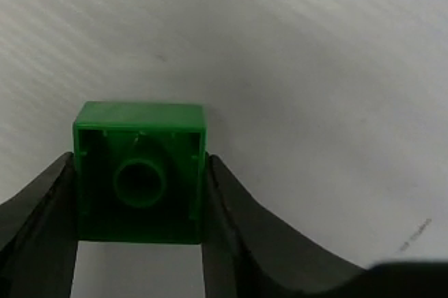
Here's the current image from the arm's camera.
Input: How far apart are the fingertips and the held green brick at column 140, row 141, in millimeters? Roughly is fine.
Output: Approx. 13 millimeters.
